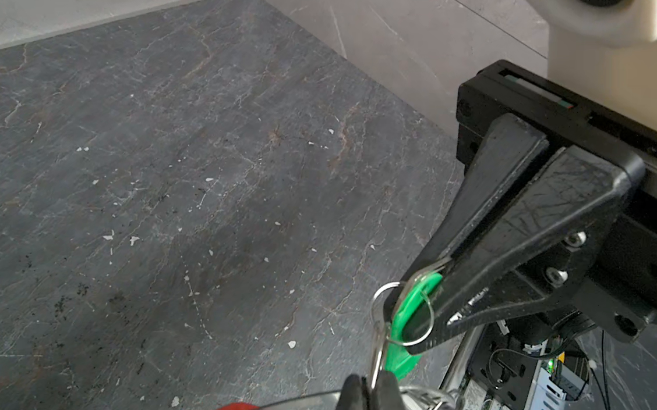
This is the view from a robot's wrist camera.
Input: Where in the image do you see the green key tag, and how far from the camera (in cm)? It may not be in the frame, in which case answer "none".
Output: (401, 360), 12.7 cm
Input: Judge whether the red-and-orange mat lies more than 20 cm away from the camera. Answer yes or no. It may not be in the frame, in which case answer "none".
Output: none
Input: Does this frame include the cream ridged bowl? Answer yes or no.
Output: no
